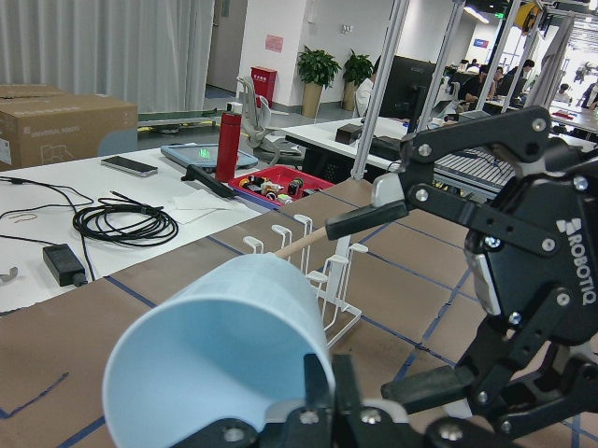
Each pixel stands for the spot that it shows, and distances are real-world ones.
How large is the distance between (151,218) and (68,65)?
299.6 cm

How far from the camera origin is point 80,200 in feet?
3.646

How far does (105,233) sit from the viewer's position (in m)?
0.972

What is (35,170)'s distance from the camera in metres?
1.219

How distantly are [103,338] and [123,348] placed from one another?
514 mm

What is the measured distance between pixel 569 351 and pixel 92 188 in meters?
1.222

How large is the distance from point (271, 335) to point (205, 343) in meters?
0.033

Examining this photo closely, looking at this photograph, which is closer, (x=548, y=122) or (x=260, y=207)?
(x=548, y=122)

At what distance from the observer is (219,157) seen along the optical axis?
1.392 m

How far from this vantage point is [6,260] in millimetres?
830

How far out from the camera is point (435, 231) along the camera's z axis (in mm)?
1192

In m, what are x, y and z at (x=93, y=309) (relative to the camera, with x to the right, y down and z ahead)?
(-0.309, 0.125, 0.645)

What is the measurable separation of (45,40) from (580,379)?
3.887 metres

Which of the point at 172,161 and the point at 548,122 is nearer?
the point at 548,122

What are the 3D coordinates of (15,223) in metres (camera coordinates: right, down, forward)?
(-0.634, -0.005, 0.958)

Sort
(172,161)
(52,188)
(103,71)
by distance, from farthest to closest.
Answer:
(103,71), (172,161), (52,188)

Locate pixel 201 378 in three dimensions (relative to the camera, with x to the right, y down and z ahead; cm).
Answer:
(-4.3, 6.5, 18.5)

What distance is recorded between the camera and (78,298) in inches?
25.94

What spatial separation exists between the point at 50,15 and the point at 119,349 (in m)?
3.841

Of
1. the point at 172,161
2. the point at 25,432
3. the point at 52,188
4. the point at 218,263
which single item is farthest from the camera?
the point at 172,161

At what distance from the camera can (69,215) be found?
3.392 feet

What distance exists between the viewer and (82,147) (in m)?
2.838

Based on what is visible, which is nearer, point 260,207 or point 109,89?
point 260,207
